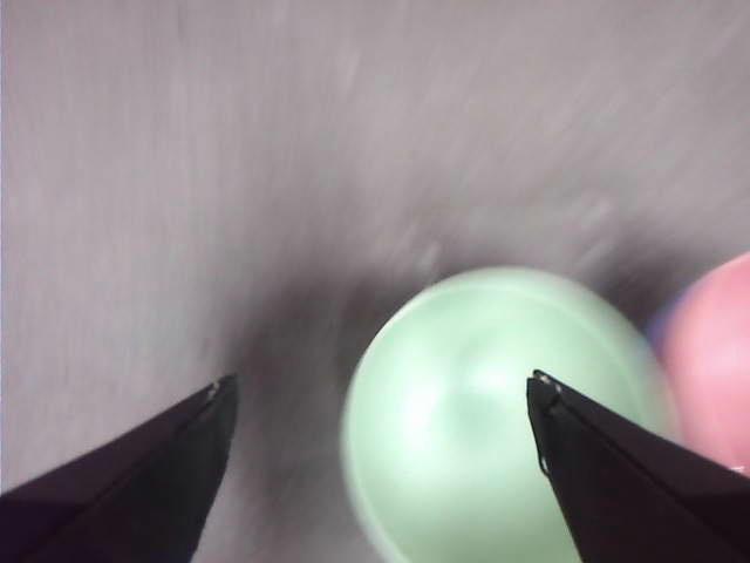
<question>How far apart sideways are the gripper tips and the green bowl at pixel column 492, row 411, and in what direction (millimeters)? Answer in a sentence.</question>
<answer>The left/right gap between the gripper fingers and the green bowl at pixel column 492, row 411 measures 64mm to the right.</answer>
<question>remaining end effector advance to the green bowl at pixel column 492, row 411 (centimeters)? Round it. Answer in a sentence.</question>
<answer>The fingertips would draw even with the green bowl at pixel column 492, row 411 after a forward move of 15cm.</answer>
